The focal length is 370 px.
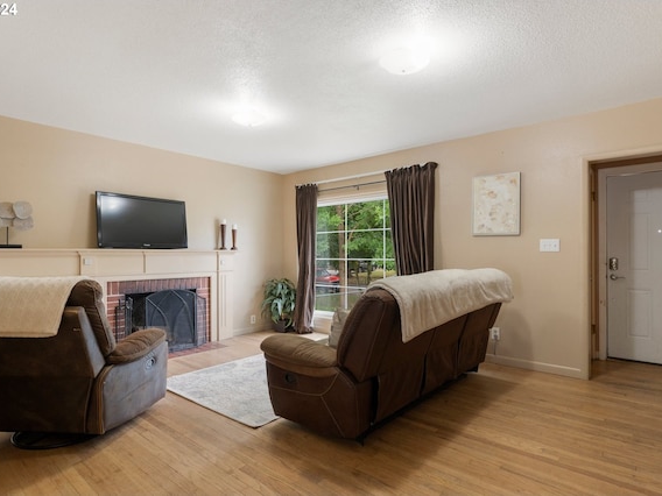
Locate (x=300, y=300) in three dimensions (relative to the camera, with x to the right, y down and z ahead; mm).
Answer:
(-465, 802, 5598)

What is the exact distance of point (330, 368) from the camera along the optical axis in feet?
7.02

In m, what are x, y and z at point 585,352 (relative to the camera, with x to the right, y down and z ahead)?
(2.36, 0.97, 3.40)

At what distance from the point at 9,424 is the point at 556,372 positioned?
429cm

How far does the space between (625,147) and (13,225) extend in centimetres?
557

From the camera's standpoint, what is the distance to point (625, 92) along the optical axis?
2943 mm

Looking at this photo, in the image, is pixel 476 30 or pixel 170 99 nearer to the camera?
pixel 476 30

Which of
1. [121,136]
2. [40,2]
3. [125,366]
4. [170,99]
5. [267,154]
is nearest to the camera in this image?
[40,2]

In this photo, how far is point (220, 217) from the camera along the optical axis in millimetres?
5221

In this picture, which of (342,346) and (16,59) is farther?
(16,59)

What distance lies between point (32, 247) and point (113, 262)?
71 centimetres

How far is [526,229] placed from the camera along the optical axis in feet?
12.2

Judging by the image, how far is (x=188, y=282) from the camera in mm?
4733

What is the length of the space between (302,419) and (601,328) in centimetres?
363

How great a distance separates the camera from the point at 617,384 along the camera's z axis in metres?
3.25

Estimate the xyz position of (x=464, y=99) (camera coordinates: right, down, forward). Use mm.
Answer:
(1124, -1251, 3098)

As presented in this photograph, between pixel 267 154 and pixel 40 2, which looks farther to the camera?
pixel 267 154

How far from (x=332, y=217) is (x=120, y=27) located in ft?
12.6

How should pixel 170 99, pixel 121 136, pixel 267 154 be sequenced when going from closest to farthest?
pixel 170 99 → pixel 121 136 → pixel 267 154

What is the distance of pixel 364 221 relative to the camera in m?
5.29

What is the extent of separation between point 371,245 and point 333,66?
9.74ft

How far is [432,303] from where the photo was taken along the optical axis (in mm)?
2219

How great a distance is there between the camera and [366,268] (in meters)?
5.24
